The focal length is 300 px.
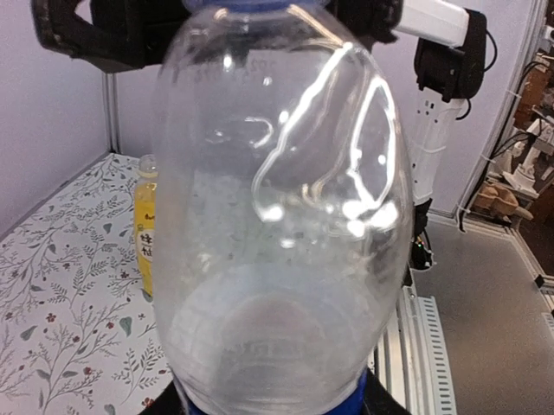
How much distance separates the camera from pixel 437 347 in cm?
39.0

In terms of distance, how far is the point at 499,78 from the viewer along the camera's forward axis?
517mm

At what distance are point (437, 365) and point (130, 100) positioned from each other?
0.919 m

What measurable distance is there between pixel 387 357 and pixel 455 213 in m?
0.528

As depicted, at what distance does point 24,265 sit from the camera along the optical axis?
0.384m

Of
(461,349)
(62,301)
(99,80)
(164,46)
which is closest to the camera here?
(164,46)

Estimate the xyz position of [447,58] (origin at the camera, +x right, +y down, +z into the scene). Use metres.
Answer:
(0.231, -0.194, 0.314)

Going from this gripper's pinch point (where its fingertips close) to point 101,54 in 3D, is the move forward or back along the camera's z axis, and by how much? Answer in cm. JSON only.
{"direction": "back", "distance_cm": 1.8}

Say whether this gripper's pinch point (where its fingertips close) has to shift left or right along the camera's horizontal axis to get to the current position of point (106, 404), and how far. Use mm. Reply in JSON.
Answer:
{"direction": "left", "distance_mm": 202}

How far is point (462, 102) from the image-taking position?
344 millimetres

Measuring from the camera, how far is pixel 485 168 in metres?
0.632

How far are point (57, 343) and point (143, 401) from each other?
15.1cm

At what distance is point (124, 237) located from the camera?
497 millimetres

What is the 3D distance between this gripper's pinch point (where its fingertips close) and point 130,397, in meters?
0.310

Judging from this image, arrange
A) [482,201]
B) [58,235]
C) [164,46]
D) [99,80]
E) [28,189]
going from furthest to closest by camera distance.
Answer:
[482,201] > [99,80] > [28,189] > [58,235] > [164,46]

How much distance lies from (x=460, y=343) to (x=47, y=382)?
0.629 m

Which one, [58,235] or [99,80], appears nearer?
[58,235]

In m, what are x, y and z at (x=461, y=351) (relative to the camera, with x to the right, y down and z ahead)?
(0.316, 0.249, 0.385)

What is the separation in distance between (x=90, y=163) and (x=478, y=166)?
3.380ft

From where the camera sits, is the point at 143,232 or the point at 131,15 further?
the point at 143,232

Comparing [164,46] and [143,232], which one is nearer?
[164,46]

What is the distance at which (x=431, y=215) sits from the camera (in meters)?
0.725

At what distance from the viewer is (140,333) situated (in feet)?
1.156

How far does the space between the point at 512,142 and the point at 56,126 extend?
1.117 m

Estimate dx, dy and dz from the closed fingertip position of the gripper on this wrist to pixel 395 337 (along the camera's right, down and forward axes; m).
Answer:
(0.189, 0.158, 0.310)

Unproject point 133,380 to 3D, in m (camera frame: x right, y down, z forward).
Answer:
(-0.175, 0.221, 0.294)

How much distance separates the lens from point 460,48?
0.291m
